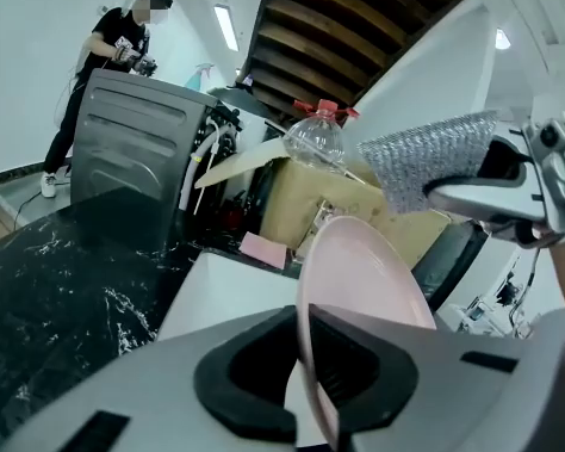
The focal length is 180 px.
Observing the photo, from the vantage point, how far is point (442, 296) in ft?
3.630

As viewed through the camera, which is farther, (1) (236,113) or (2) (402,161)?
(1) (236,113)

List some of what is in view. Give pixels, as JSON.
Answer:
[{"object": "white basin", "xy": [213, 288]}]

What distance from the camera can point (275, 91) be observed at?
5.897 ft

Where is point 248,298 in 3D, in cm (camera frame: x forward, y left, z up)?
(31.7, 6.2, -13.3)

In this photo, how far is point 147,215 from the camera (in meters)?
0.342

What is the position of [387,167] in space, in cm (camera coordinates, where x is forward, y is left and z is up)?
(10.4, -6.9, 3.8)

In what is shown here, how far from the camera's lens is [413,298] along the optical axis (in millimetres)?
175

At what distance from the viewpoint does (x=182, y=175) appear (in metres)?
0.508

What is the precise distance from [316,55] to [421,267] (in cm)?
195.3

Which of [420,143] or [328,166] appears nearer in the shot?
[420,143]

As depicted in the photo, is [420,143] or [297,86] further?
[297,86]

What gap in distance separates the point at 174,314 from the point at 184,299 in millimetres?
32

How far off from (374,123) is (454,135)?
5.779ft

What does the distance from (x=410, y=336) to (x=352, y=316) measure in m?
0.036

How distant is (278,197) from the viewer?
0.465m

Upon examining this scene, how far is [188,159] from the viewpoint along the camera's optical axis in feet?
1.615

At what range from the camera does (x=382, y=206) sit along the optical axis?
42.8 centimetres
